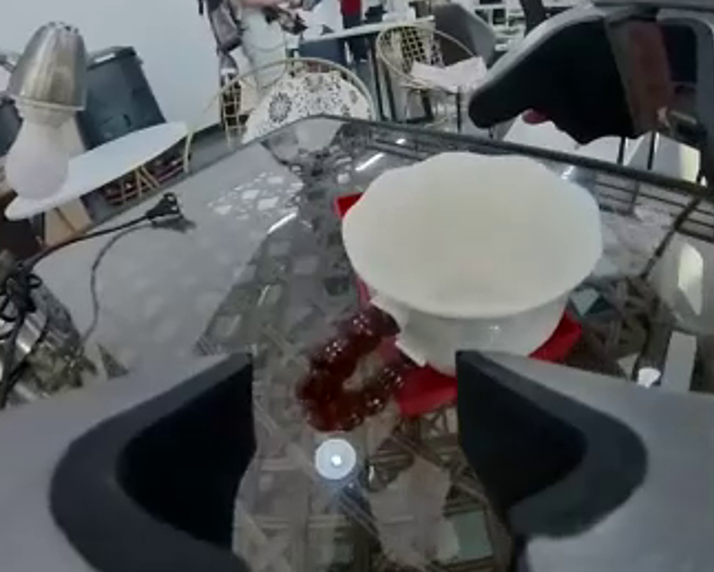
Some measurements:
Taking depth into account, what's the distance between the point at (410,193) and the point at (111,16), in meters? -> Roughly 3.2 m.
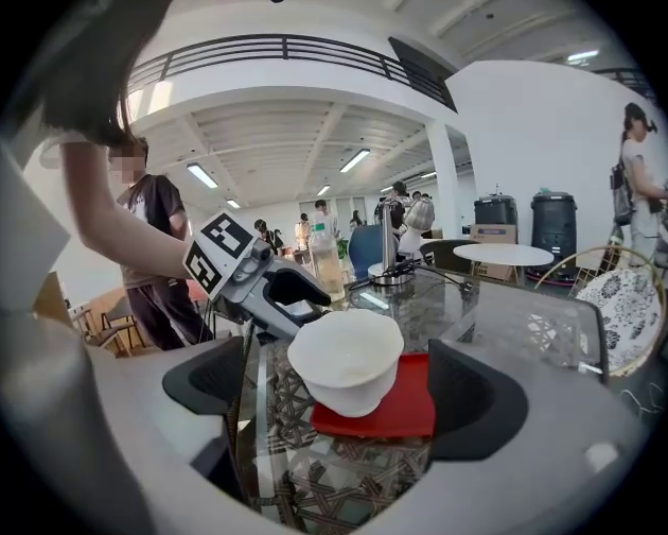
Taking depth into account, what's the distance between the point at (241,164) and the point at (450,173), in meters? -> Roughly 3.9 m.
